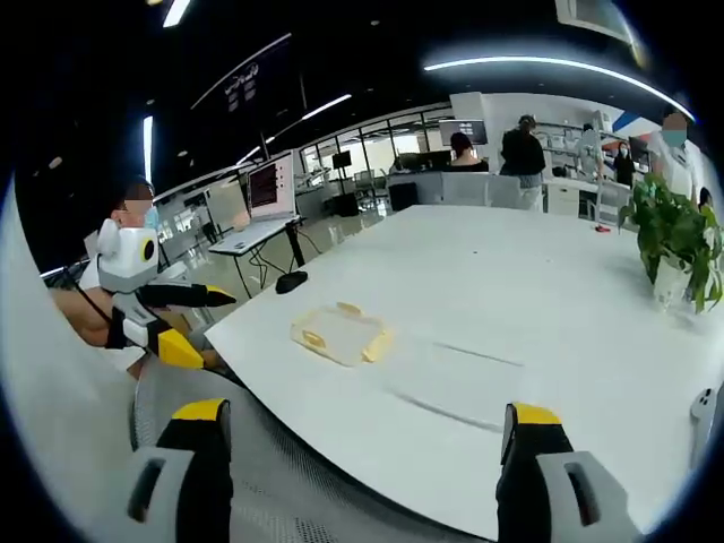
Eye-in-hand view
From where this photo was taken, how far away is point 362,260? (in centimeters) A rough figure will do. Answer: ~70 centimeters
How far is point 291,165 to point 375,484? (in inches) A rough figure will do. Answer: ~34 inches
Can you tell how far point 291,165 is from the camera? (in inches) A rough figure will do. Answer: ~28 inches
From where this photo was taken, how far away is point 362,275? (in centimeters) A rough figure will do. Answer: ~62 centimeters
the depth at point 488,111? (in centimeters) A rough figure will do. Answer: ~335 centimeters
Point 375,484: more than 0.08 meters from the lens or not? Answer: Yes
